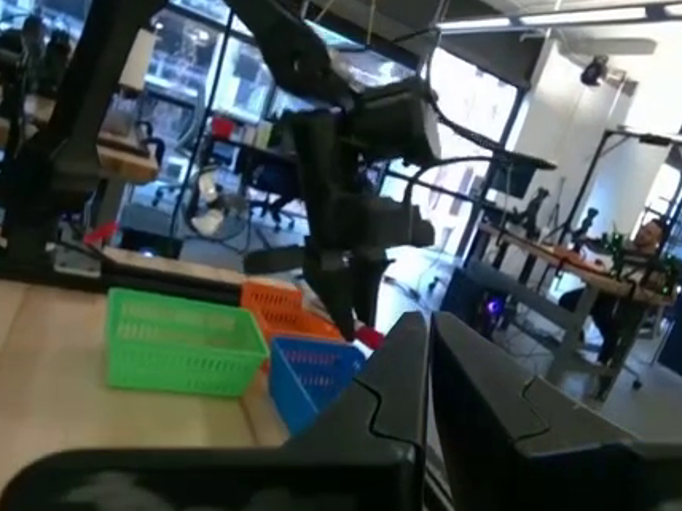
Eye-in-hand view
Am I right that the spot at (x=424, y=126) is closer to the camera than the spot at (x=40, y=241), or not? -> yes
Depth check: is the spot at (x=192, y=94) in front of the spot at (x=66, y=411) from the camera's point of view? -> no
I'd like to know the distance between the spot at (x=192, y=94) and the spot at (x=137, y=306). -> about 3767 millimetres
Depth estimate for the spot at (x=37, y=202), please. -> about 615 millimetres
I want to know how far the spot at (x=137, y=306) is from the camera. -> about 572 millimetres
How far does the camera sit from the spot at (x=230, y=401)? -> about 532 millimetres
